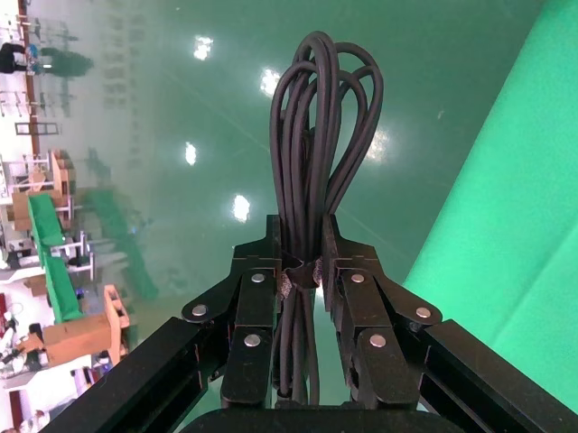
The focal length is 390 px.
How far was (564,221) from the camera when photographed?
39.2 cm

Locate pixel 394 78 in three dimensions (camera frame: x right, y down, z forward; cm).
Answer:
(13.5, -17.8, 51.0)

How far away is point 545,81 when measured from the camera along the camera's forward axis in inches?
14.97

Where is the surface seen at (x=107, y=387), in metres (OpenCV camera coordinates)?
(-0.038, 0.036, 0.081)

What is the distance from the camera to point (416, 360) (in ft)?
0.347

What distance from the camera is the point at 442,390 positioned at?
0.320ft

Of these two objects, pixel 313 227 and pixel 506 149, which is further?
pixel 506 149

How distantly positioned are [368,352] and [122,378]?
2.16 inches

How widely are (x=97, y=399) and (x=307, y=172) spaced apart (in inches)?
4.12

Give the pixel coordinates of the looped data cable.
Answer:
[321,117]

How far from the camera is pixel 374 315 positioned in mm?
104

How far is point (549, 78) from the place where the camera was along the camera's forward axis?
37.8 centimetres

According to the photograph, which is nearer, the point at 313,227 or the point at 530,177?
the point at 313,227

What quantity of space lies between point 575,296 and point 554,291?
18 mm

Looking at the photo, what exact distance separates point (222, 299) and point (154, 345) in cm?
2.4

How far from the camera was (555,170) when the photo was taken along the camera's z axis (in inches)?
15.27

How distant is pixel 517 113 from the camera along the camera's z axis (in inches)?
15.85
